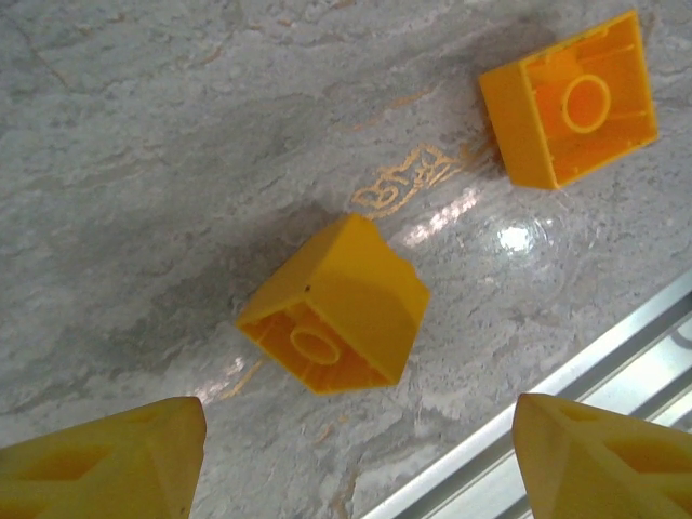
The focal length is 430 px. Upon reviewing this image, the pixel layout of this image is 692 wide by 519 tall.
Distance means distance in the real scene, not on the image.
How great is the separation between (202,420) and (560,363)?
0.117m

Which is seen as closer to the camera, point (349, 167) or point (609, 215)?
point (349, 167)

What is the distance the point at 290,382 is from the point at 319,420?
0.053 feet

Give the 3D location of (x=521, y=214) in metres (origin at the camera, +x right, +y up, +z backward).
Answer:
(0.052, 0.014, -0.128)

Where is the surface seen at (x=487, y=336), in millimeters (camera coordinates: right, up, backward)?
(43, -25, -135)

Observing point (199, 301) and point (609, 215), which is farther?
point (609, 215)

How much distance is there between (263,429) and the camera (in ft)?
0.411

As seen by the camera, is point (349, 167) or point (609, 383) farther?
point (609, 383)

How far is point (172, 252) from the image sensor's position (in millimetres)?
108

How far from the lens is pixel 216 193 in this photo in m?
0.107

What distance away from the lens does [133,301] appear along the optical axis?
108 millimetres

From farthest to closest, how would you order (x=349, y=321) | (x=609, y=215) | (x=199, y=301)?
(x=609, y=215), (x=199, y=301), (x=349, y=321)

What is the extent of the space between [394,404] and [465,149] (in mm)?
80

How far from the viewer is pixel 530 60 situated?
0.307 feet

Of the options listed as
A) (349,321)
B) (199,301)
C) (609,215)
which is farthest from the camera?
(609,215)

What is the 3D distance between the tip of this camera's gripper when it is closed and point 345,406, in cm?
3.8

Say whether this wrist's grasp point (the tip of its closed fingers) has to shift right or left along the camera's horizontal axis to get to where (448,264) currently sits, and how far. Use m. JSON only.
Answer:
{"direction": "right", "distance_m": 0.027}

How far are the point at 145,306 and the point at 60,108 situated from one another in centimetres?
5.0

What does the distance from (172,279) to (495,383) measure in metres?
0.106

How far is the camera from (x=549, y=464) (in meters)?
0.077

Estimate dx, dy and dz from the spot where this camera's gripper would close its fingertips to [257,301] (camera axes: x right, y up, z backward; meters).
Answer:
(-0.025, 0.025, -0.013)

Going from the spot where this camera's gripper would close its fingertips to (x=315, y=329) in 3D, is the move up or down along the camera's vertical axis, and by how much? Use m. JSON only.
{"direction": "up", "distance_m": 0.019}

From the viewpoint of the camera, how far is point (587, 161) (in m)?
0.105

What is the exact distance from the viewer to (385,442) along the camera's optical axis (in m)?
0.136

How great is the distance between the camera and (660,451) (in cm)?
6.8

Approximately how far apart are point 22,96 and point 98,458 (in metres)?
0.079

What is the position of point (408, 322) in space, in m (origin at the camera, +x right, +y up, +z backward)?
(0.014, -0.015, -0.104)
